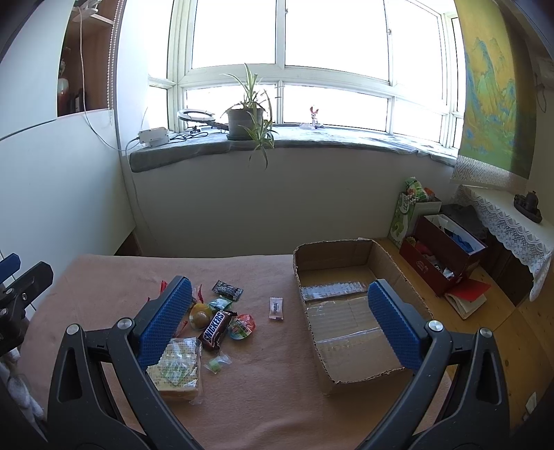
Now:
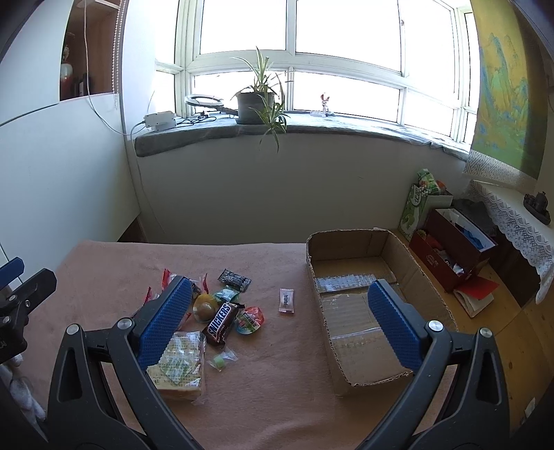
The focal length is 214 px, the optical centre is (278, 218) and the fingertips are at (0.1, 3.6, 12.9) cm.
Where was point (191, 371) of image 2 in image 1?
[189, 373]
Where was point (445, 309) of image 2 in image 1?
[426, 313]
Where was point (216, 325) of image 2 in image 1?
[211, 332]
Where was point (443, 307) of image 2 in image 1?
[424, 311]
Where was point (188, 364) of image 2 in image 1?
[186, 367]
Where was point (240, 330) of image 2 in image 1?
[233, 335]
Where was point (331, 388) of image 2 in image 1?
[318, 388]
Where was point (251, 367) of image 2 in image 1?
[244, 370]
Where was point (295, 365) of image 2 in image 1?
[285, 367]
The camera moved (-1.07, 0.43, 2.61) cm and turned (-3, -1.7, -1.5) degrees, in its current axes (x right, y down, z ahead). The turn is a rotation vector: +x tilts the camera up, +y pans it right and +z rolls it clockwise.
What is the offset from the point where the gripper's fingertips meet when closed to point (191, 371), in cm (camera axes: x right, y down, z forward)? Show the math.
Match in image 1: (189, 373)
Lens distortion: too large to triangulate
Depth by eye ≈ 17.8 cm
Right of the camera ≈ -9.7 cm
Down from the camera ≈ 17.1 cm
Offset = (right, down, depth) - fingertips = (-9.7, 17.1, 17.8) - (0.1, 3.6, 12.9) = (-9.8, 13.5, 4.9) cm
Between the fingers? no
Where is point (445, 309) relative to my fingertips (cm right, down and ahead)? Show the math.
Match in image 1: (426, 313)
Lens distortion: too large to triangulate
Depth by eye ≈ 20.6 cm
Right of the camera ≈ 22.9 cm
Down from the camera ≈ 12.6 cm
Offset = (right, down, depth) - fingertips = (22.9, 12.6, 20.6) - (0.1, 3.6, 12.9) = (22.8, 9.0, 7.7) cm
Between the fingers? no
